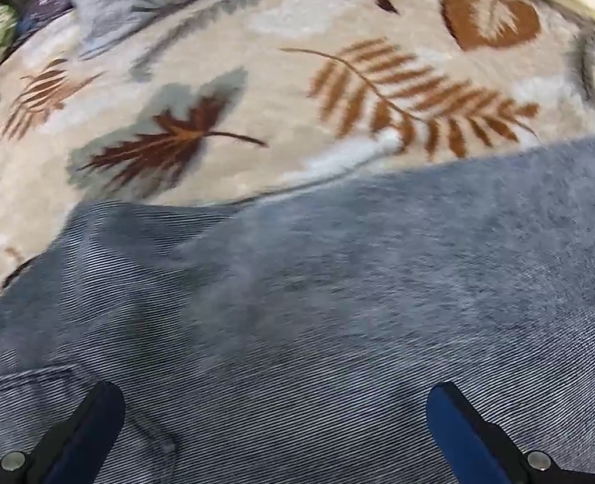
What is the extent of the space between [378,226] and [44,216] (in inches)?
8.89

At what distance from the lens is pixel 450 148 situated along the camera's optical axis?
184mm

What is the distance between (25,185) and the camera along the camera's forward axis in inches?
9.22

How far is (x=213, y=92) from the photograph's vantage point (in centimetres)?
24.2

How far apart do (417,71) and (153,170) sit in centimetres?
19.6

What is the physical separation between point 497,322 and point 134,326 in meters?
0.156

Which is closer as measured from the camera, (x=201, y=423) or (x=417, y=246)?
(x=201, y=423)

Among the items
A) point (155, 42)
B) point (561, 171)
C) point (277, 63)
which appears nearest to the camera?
point (561, 171)

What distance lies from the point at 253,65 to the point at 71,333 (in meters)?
0.223

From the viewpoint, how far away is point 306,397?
126mm

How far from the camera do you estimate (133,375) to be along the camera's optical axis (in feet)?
0.440

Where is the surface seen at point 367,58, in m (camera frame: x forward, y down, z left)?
(0.240, -0.139, -0.054)

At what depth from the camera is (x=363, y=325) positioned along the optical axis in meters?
0.135

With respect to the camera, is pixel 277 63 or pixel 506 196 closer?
pixel 506 196

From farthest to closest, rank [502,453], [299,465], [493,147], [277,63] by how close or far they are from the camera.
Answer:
1. [277,63]
2. [493,147]
3. [299,465]
4. [502,453]

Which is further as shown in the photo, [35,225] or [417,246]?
[35,225]

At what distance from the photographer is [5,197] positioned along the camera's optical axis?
0.233m

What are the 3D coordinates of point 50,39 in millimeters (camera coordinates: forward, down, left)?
(357, -304, 339)

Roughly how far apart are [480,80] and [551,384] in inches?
8.08

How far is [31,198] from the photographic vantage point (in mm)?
225

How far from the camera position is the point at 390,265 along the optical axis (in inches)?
5.64

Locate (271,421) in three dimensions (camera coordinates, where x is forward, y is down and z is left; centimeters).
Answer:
(12.3, 6.8, 0.9)

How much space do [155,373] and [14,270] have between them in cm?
15.5
